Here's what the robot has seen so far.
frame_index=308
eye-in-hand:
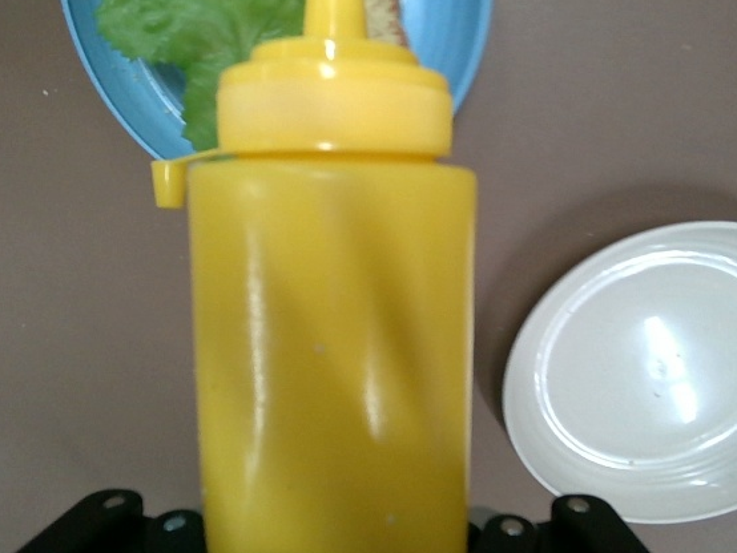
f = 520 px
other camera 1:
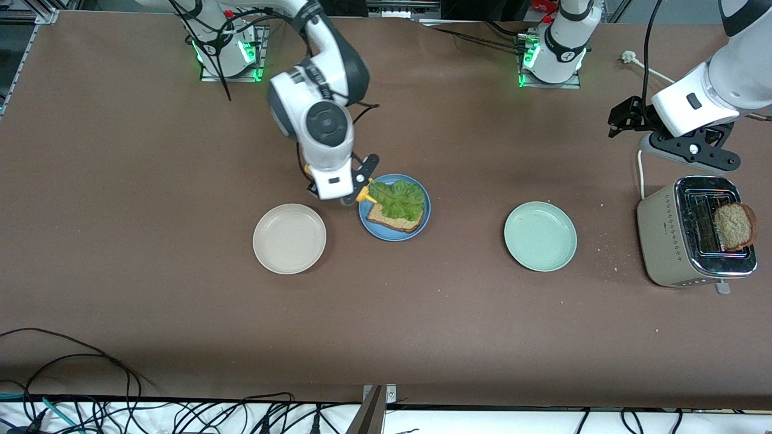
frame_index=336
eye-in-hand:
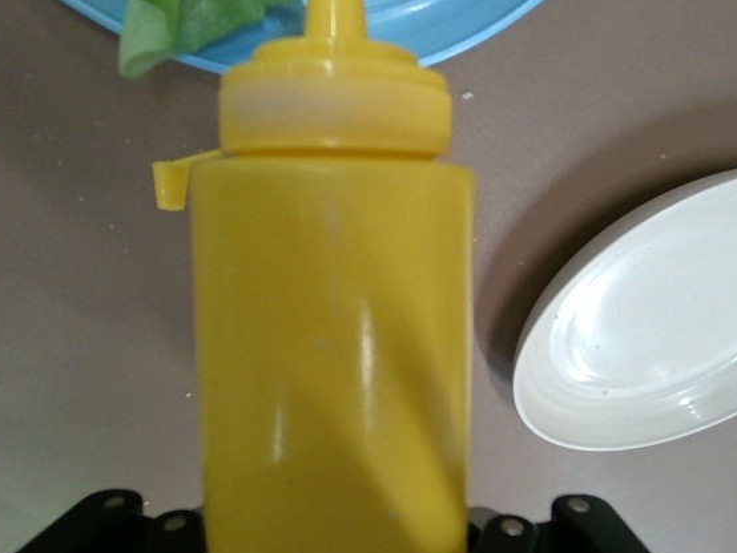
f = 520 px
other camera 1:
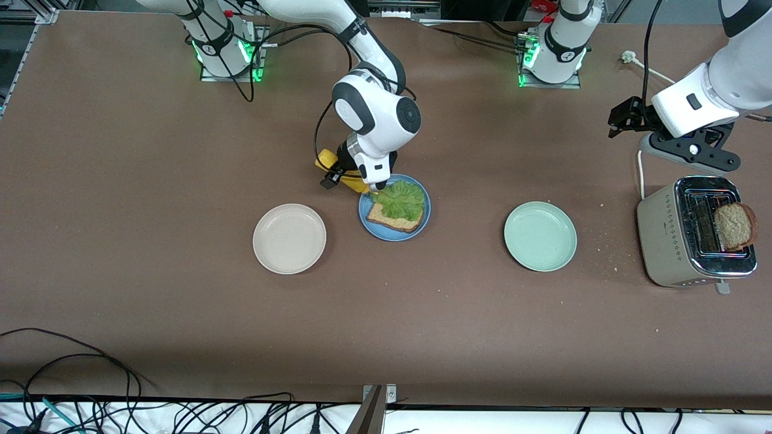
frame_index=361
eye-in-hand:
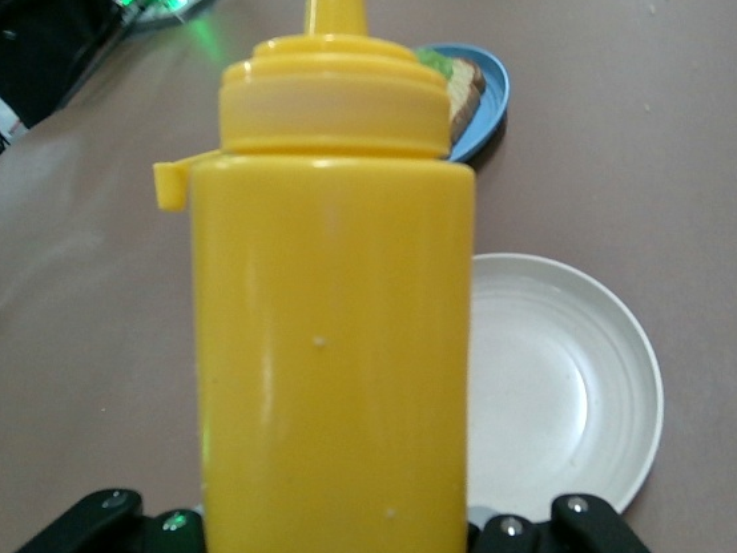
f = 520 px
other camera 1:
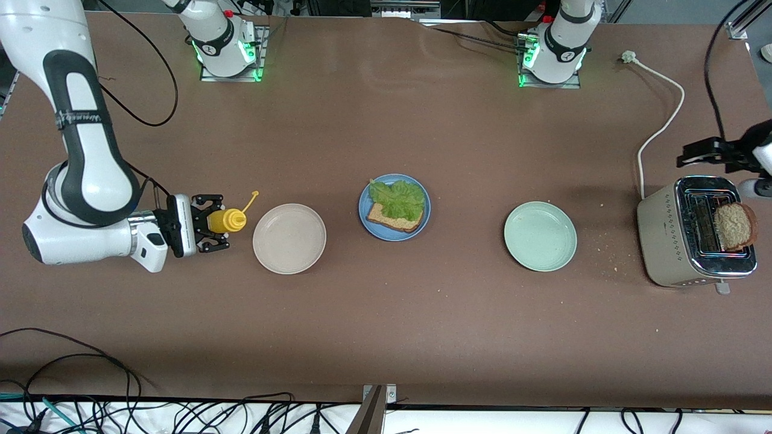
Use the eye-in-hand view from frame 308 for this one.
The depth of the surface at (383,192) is 0.075 m.
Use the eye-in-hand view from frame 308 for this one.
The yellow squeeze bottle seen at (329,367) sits 0.076 m from the camera.
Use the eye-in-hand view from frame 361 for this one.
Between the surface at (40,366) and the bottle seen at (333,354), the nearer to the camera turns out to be the bottle seen at (333,354).
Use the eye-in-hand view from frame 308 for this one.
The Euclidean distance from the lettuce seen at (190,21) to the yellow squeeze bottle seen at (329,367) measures 0.207 m.
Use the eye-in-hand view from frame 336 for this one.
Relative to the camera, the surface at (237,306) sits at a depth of 0.073 m.
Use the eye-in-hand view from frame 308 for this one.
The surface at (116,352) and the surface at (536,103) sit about 0.301 m from each other.
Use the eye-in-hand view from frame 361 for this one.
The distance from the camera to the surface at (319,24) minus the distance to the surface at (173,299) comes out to -0.418 m.
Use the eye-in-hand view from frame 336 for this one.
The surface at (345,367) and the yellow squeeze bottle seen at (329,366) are 0.002 m apart.
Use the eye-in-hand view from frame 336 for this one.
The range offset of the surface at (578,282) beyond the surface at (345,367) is 0.167 m.
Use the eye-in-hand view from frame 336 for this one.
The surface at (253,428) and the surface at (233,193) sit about 0.034 m from each other.
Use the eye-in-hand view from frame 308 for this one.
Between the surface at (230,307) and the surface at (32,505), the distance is 0.432 m.
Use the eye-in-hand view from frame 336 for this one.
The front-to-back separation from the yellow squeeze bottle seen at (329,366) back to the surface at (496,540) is 0.030 m.
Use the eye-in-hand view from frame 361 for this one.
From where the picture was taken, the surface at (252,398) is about 0.072 m away.
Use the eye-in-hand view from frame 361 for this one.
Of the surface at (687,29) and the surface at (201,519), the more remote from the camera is the surface at (687,29).
